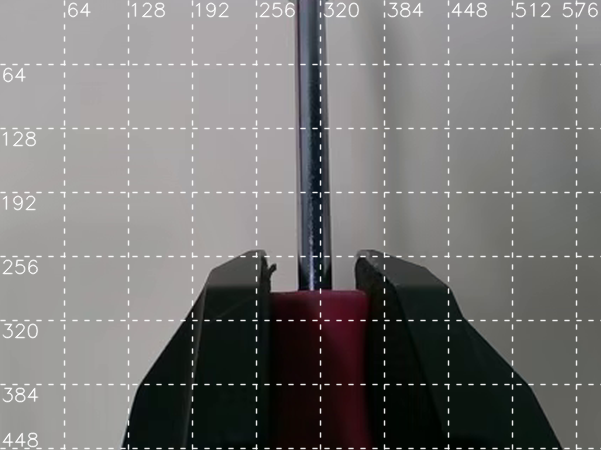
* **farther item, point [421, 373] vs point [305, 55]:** point [305, 55]
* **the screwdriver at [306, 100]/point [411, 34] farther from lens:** point [411, 34]
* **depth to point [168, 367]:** 7 centimeters
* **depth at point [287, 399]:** 8 centimeters
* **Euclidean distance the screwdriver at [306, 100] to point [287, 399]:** 5 centimeters
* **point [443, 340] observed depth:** 7 centimeters
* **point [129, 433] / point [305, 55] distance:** 7 centimeters
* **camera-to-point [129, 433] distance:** 6 centimeters
